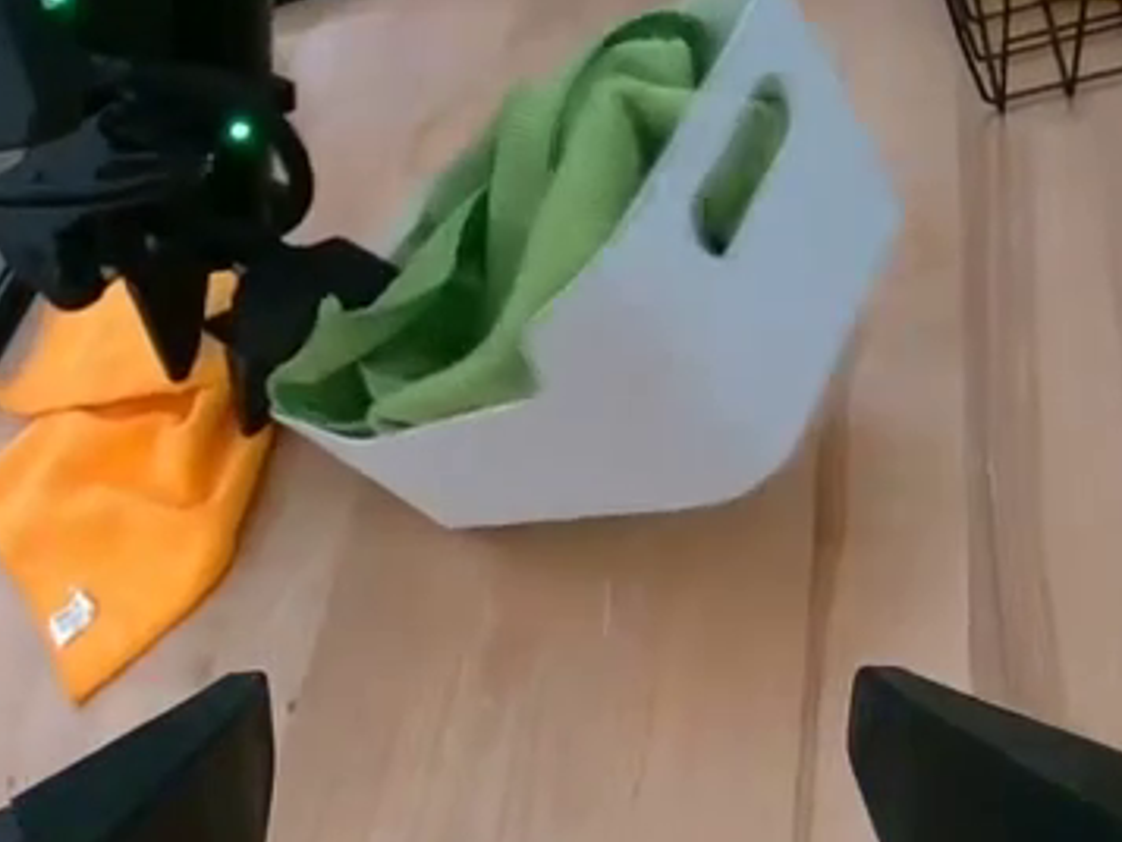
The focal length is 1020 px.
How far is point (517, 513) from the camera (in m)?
0.354
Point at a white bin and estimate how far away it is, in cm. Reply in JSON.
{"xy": [686, 347], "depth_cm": 26.3}
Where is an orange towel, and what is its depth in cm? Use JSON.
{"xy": [114, 491], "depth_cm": 48.7}
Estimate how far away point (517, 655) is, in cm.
37.0
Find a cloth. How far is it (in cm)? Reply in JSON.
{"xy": [407, 362], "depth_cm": 33.6}
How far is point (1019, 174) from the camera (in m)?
0.399
